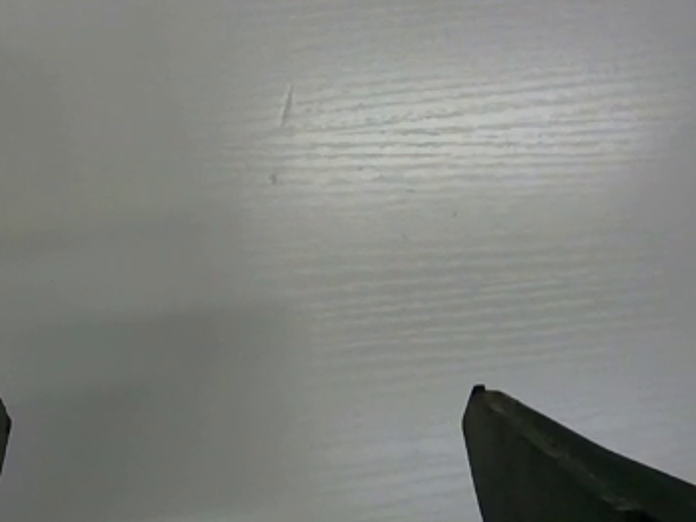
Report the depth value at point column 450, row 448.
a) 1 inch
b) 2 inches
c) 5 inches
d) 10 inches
d
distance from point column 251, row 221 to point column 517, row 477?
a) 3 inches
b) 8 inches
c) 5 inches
c
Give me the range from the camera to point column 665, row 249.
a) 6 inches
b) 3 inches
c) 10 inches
c
